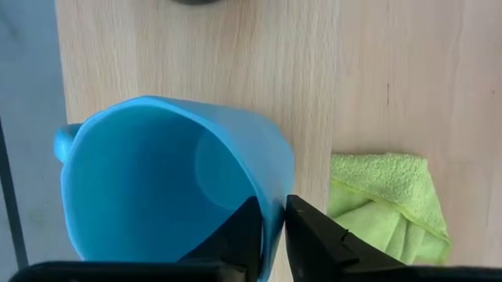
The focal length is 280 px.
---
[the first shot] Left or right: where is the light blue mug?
Left.
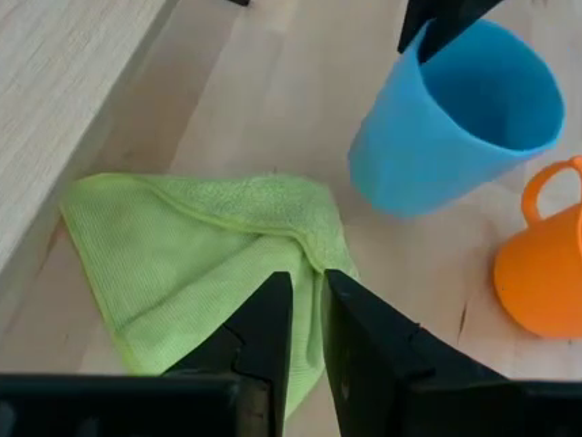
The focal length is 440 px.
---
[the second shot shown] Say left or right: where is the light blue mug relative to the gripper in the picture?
Right.
